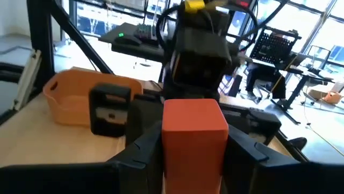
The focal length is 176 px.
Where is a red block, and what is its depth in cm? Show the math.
Pixel: (194, 136)
Edge pixels: (163, 146), (225, 146)
Size in the image = 225 - 163 = 62 px
True size ≈ 2.9 cm
Distance = focal length × true size / size in the image = 176 × 2.9 / 62 = 8.2 cm
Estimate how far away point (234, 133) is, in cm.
8.4
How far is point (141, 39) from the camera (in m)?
0.921
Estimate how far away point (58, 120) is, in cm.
37.6
